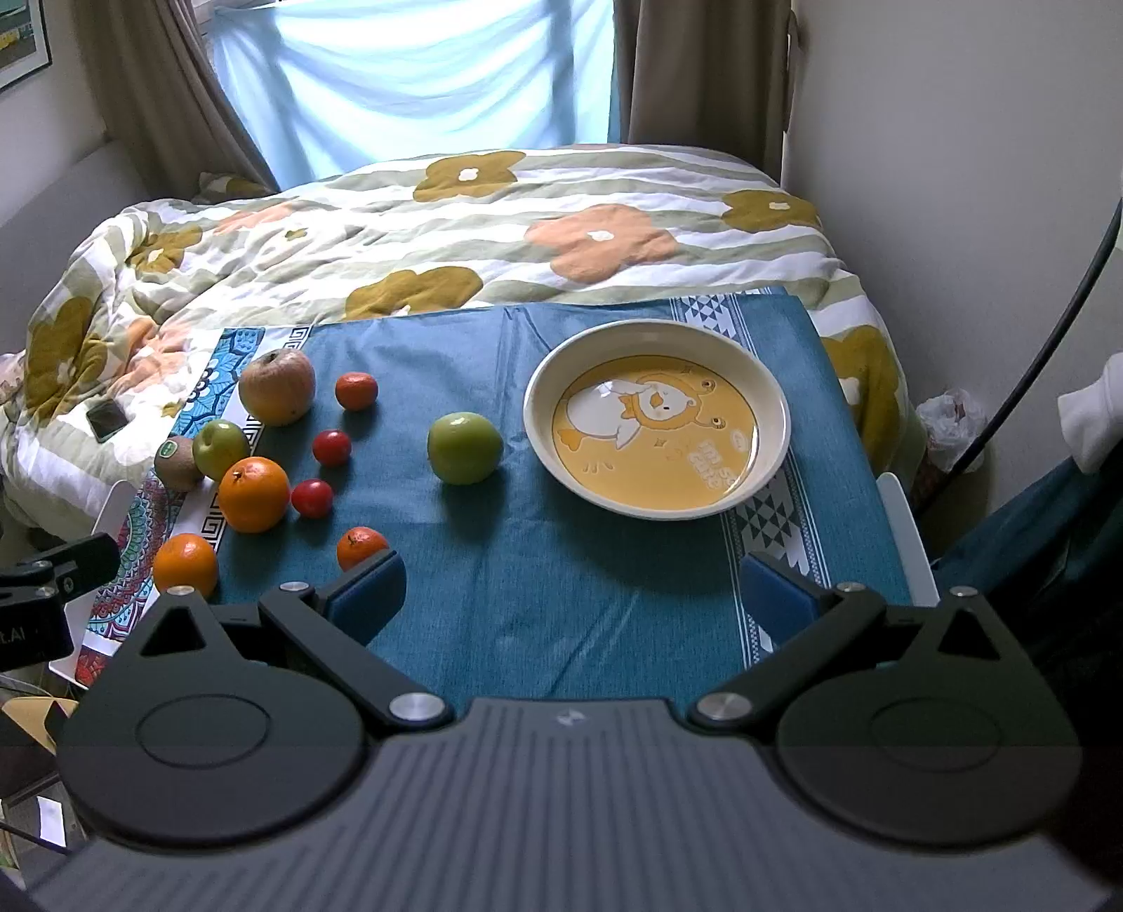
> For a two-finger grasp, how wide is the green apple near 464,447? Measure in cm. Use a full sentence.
Width-wise, the green apple near 464,447 comes in at 5.2 cm.
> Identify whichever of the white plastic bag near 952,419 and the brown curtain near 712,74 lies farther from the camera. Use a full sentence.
When the white plastic bag near 952,419 and the brown curtain near 712,74 are compared by camera distance, the farther is the brown curtain.
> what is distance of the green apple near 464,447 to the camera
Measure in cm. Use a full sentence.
The distance between the lens and the green apple near 464,447 is 35.4 cm.
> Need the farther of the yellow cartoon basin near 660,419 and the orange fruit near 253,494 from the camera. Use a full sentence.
Ranking the yellow cartoon basin near 660,419 and the orange fruit near 253,494 by depth, the farther comes out as the yellow cartoon basin.
